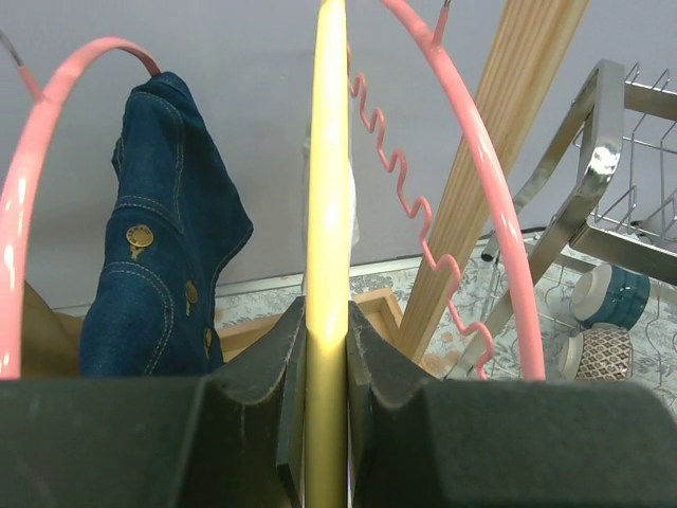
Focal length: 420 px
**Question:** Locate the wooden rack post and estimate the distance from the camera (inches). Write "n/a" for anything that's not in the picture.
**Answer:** <508, 138>, 11 in

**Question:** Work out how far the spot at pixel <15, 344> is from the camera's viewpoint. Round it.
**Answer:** ~6 in

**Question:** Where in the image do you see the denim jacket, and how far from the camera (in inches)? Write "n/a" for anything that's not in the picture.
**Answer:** <159, 243>, 11 in

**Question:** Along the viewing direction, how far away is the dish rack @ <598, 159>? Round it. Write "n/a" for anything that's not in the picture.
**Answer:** ~12 in

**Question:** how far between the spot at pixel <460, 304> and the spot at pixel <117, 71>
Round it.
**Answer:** ~23 in

